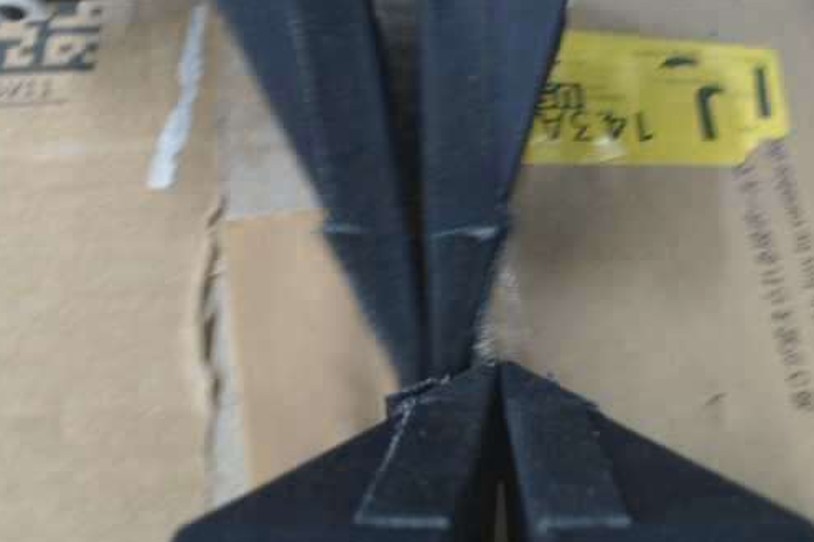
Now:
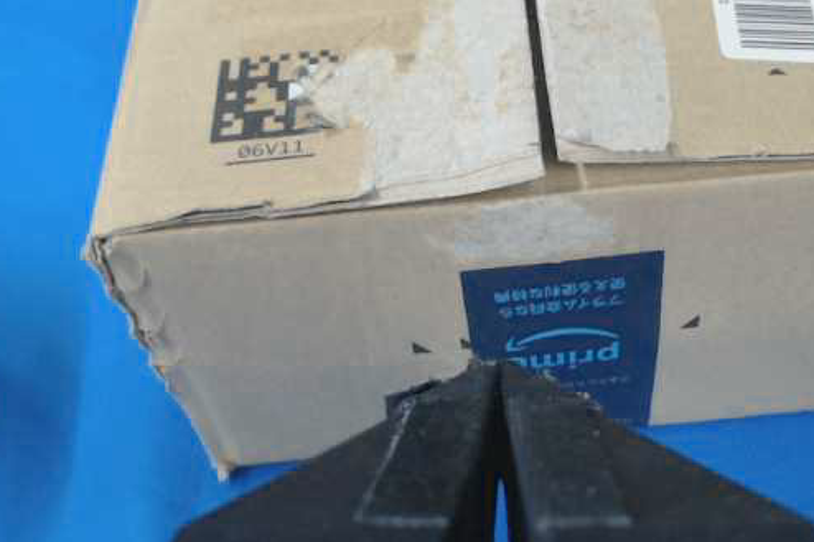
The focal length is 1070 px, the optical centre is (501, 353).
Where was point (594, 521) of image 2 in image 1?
on the gripper
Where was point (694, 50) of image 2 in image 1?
out of view
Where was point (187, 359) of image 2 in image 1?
out of view
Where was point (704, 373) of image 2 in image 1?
out of view
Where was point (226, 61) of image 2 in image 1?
out of view
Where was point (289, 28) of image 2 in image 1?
out of view
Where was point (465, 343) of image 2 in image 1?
out of view
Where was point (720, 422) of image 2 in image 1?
out of view
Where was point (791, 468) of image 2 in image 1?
out of view
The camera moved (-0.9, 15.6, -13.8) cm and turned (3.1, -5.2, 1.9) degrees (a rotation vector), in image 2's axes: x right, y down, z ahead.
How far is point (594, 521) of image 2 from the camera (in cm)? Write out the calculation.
Same point in image 1: it moves with the camera, so can't triangulate
Estimated depth ~ 9.5 cm
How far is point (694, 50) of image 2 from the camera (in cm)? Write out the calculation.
Same point in image 1: out of view, so can't triangulate
Estimated depth ~ 26.3 cm
